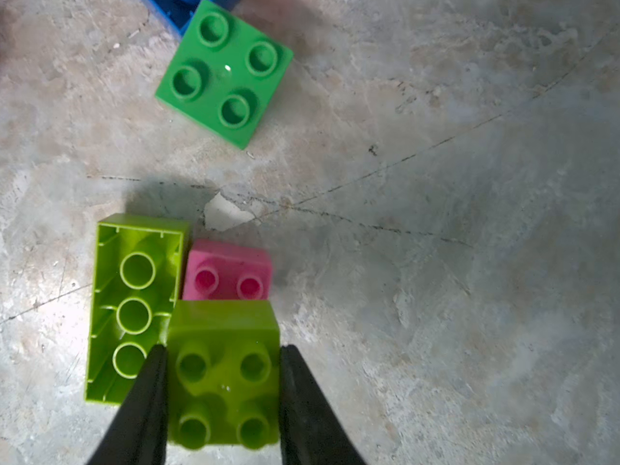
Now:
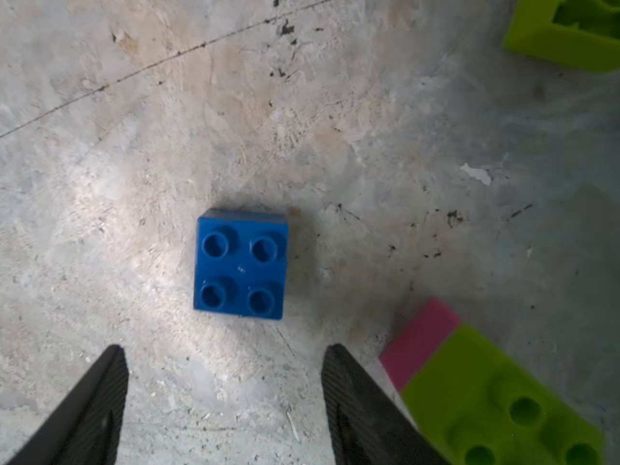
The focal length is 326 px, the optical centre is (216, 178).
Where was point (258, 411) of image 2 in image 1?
out of view
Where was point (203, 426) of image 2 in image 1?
out of view
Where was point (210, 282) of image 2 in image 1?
moved
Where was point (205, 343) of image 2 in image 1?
out of view
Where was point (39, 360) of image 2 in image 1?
out of view
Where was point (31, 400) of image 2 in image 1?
out of view
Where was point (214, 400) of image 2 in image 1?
out of view
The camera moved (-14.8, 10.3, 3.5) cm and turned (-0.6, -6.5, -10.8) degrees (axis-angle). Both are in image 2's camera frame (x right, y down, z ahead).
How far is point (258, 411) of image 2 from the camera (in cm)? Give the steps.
Match in image 1: out of view, so can't triangulate
Depth ≈ 13.4 cm
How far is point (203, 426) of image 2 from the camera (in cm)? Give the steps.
Match in image 1: out of view, so can't triangulate
Depth ≈ 13.7 cm
